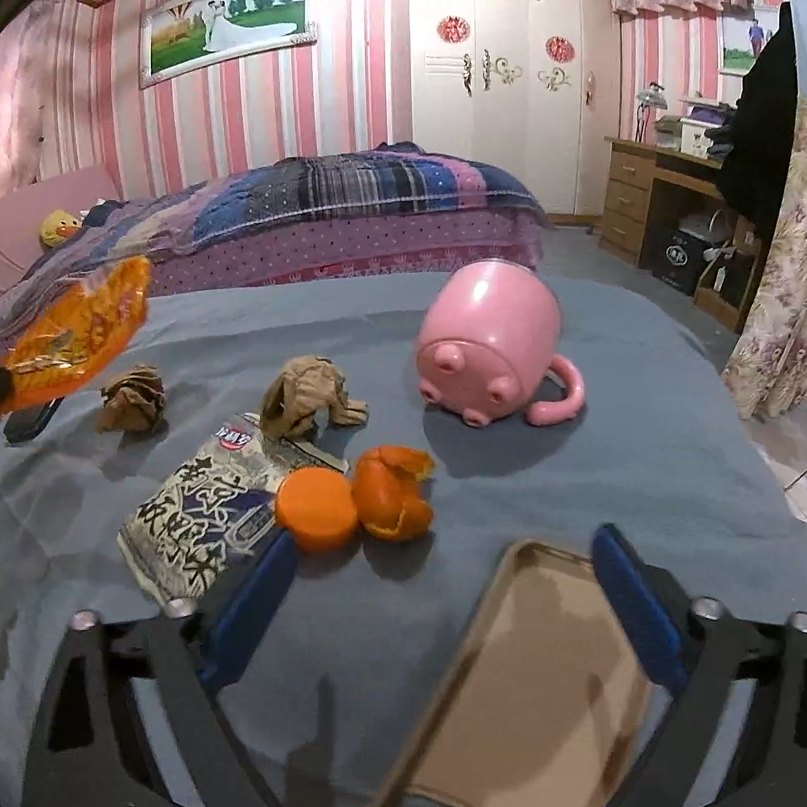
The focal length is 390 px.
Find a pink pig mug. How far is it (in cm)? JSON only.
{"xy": [488, 336], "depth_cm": 18.8}
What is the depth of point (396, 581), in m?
0.151
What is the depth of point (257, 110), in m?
1.876
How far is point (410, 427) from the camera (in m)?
0.218
